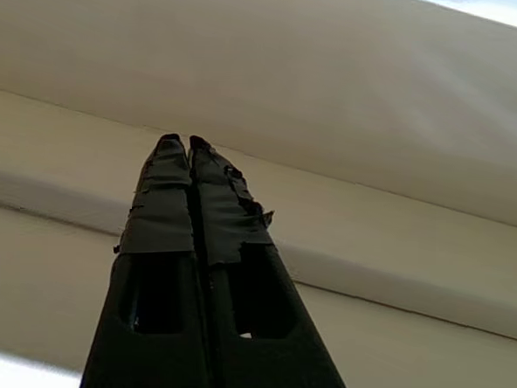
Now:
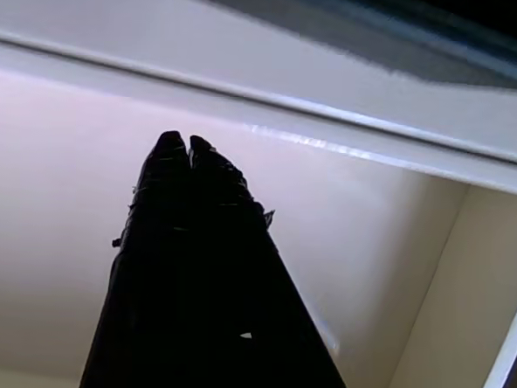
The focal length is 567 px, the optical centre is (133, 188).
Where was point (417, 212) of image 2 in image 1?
out of view
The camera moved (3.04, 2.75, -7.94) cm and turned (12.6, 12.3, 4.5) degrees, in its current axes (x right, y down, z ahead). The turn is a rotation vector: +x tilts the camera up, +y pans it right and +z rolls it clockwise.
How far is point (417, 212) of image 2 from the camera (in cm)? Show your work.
Same point in image 1: out of view, so can't triangulate
Depth by eye ≈ 32.2 cm
